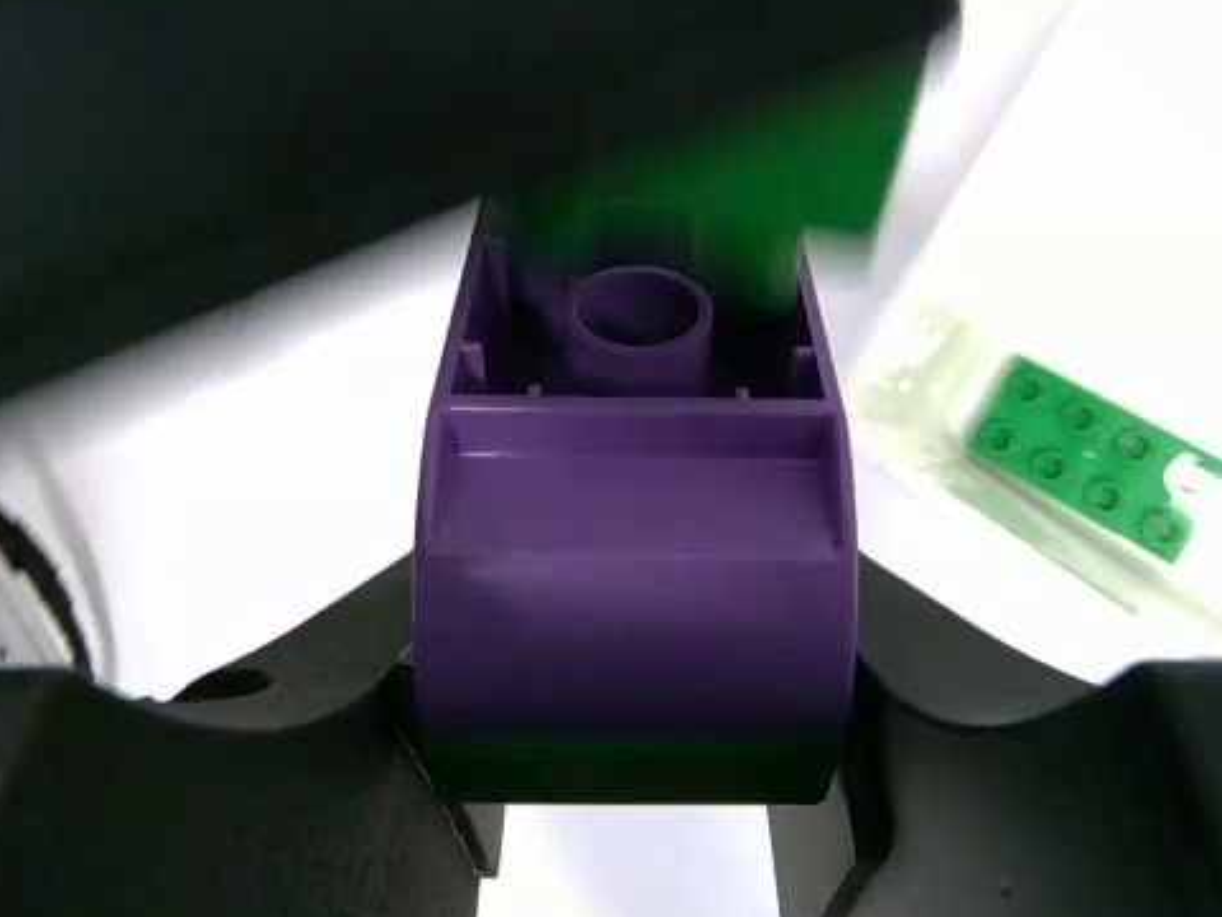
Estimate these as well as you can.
Question: Which direction, right or left, must x grow across the image so that the purple plastic toy brick at (637, 564) gets a smaller x than the long green lego brick at (1055, 436)?
Answer: right

Question: To crop away whatever lies beyond the purple plastic toy brick at (637, 564), on the side opposite the long green lego brick at (1055, 436), which edge of the image would you trim, right or left?
Answer: left

